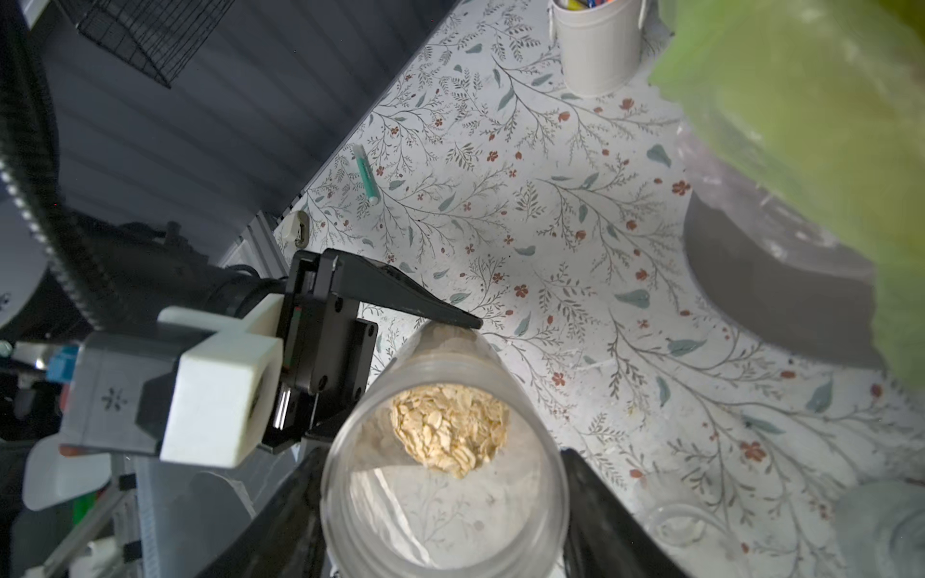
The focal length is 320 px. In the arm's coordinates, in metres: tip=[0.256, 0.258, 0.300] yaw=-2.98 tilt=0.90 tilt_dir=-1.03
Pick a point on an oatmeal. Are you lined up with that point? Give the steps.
Oatmeal: at (451, 431)
Where the gripper would land, going straight down: (497, 453)
Error right in the picture ≈ -0.019 m
Error up in the picture ≈ 0.008 m
Picture right, in the arm's axes = (cos(yaw), sin(yaw)) = (cos(-2.98), sin(-2.98)) = (-0.987, -0.161)
Picture up, in the arm's axes = (-sin(yaw), cos(yaw)) = (0.161, -0.987)
Move = error right × picture right + error up × picture up = -0.019 × (-0.987, -0.161) + 0.008 × (0.161, -0.987) = (0.020, -0.005) m
New position = tip + move = (0.256, 0.258) + (0.020, -0.005) = (0.276, 0.253) m
Length of the move = √(0.020² + (-0.005)²) = 0.021 m
Lined up (within 0.02 m)? 0.021 ≥ 0.02, so no
